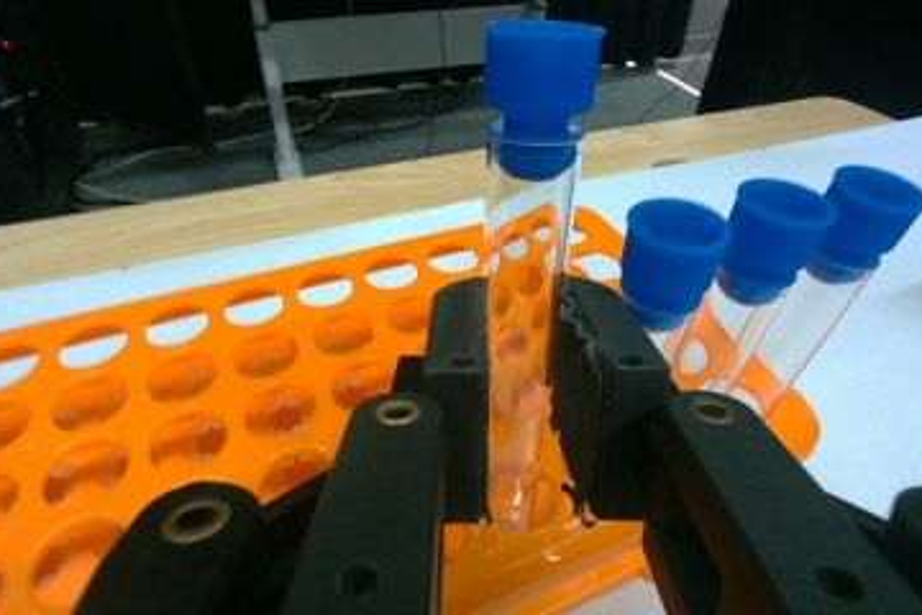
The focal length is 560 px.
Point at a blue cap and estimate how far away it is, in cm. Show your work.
Position in the image: (677, 234)
Edges: (623, 246), (711, 282)
Size in the image = √((711 - 623)² + (282 - 246)²) = 95 px
Physical size ≈ 1.5 cm
Distance from the camera = focal length × physical size / size in the image = 560 × 1.5 / 95 = 8.8 cm
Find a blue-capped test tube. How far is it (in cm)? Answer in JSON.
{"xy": [877, 198], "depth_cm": 10.2}
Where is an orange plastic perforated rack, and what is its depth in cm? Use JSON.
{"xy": [119, 403], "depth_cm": 14.9}
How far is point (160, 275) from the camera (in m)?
0.26
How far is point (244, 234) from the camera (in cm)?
31.7
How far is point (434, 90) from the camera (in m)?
2.10
